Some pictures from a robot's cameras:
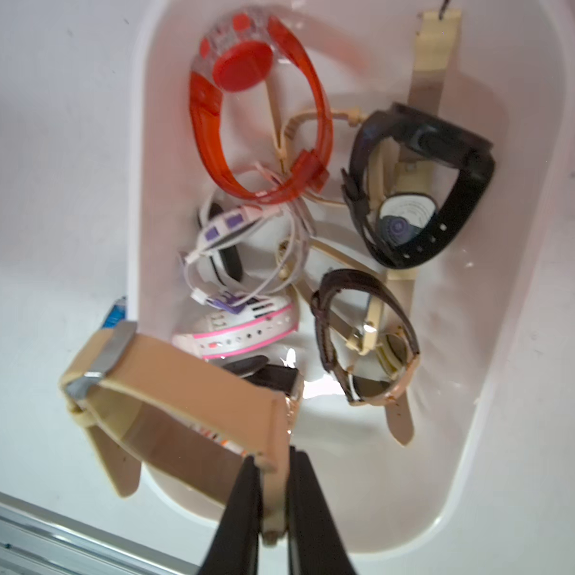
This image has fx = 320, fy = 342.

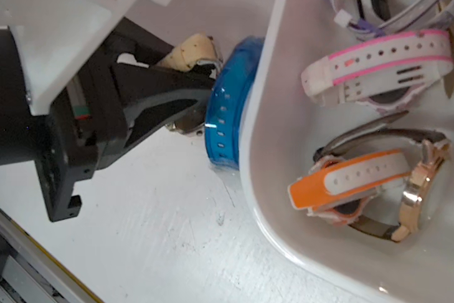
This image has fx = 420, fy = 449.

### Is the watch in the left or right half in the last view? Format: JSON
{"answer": "right"}

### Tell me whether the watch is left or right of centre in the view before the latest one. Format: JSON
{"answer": "right"}

